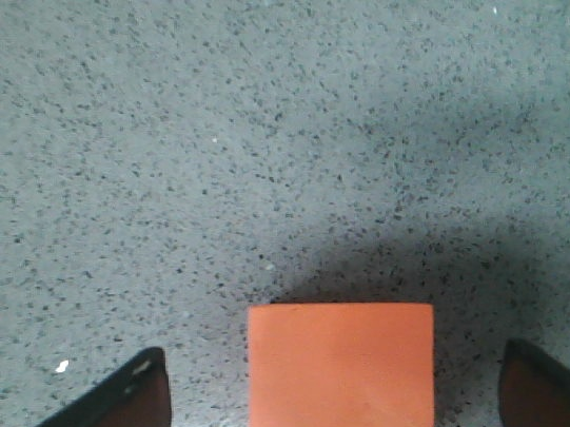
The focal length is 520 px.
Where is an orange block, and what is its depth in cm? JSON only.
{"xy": [342, 371], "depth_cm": 16.4}
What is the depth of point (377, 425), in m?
0.162
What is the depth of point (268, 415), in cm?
16.1
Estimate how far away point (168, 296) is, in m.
0.224
